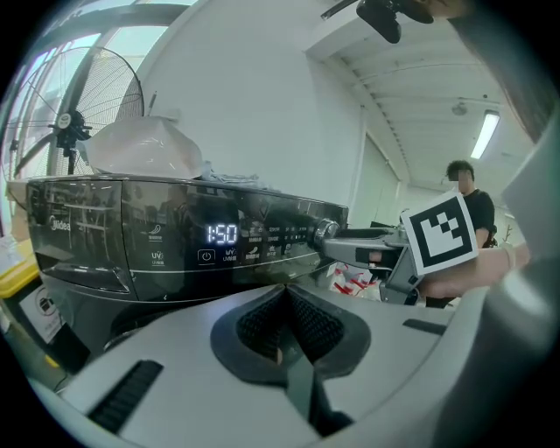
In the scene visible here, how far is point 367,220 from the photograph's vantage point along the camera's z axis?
99.53 inches

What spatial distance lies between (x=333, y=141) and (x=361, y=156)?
2.141 feet

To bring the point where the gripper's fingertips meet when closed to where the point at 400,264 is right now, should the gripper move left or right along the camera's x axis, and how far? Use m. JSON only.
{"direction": "right", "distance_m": 0.110}

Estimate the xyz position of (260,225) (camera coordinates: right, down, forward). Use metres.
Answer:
(-0.026, 0.004, 0.157)

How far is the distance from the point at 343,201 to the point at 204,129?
62.73 inches

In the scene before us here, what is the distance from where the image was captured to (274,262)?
181mm

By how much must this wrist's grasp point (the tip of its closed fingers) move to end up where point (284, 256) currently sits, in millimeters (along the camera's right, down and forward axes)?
(-4, -2, 80)

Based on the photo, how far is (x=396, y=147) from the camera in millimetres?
2305

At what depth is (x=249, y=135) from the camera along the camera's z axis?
0.781 meters

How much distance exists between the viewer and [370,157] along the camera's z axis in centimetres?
203.4

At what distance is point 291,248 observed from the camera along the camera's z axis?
0.195m

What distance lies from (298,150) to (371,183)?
203.0 centimetres

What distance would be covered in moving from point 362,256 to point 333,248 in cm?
4.0

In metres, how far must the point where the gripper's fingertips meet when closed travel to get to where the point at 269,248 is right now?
0.068

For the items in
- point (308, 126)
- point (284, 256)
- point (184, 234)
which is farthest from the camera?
point (308, 126)

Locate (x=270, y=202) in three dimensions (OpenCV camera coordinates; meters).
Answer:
(-0.014, -0.024, 0.160)

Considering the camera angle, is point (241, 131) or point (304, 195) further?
point (304, 195)

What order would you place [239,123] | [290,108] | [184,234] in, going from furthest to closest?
[290,108] > [239,123] > [184,234]

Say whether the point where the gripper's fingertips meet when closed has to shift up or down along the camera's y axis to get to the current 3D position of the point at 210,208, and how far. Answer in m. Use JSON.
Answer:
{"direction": "up", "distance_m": 0.067}

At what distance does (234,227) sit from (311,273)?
18.2cm

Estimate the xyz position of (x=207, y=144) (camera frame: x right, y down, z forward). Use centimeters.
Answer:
(-44.7, -46.5, 66.6)

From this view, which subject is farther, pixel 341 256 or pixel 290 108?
pixel 290 108

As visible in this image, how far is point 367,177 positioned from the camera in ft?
6.937

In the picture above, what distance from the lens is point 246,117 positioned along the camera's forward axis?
2.389 feet

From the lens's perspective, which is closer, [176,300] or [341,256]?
[176,300]

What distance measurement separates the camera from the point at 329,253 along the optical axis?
0.177m

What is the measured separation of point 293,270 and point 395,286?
144mm
